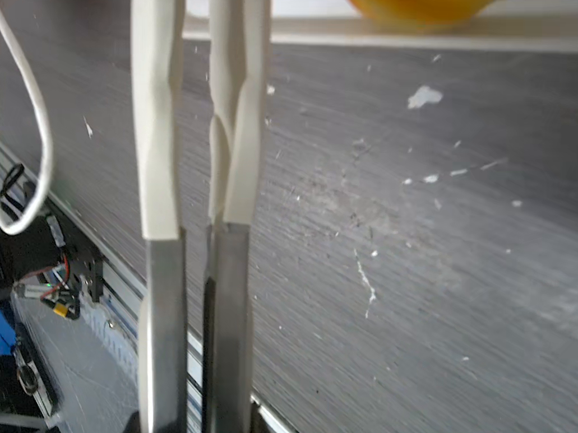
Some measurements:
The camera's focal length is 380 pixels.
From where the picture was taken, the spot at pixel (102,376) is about 0.42 meters away.
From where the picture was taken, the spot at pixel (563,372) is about 0.15 meters away.
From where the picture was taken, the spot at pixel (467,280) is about 0.16 meters away.
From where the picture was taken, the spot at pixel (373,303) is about 0.19 meters away.
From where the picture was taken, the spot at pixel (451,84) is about 0.15 meters away.
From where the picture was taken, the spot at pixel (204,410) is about 0.07 meters away.
